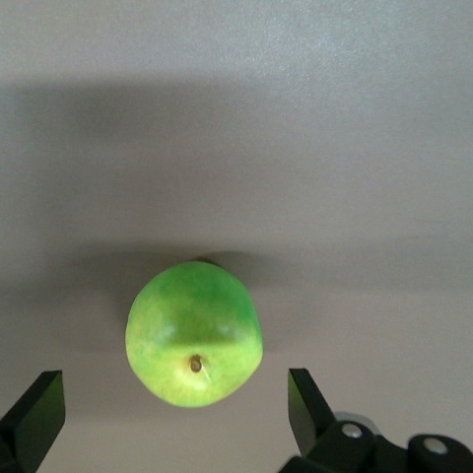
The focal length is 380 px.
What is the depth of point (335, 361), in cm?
28.3
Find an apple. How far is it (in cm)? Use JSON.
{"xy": [194, 340], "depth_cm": 20.0}
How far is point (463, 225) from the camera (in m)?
0.24
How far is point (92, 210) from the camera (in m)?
0.24
